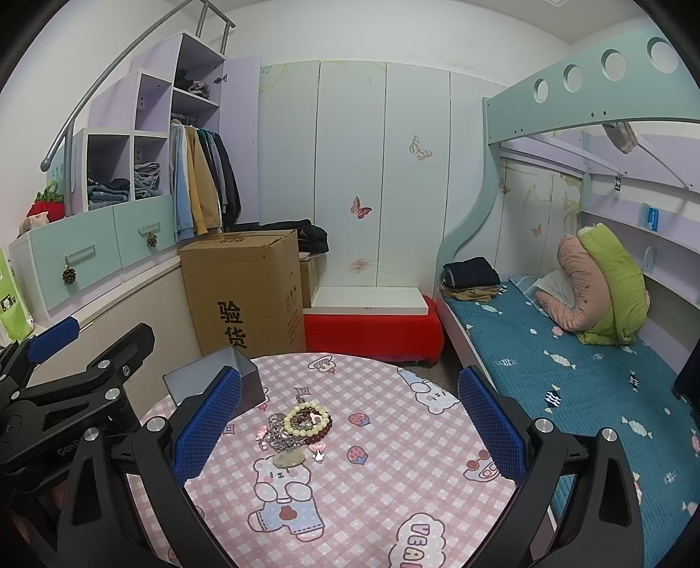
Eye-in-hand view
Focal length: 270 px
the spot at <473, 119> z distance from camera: 1.29 metres
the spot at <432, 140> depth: 1.37 metres
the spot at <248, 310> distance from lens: 1.02 metres
